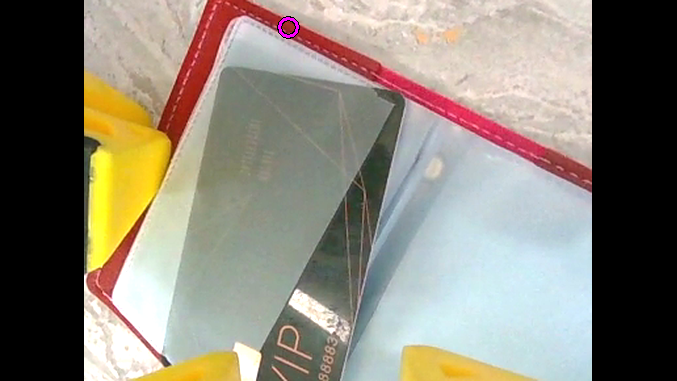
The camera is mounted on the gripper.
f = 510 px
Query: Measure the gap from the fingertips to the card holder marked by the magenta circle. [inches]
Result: 3.7
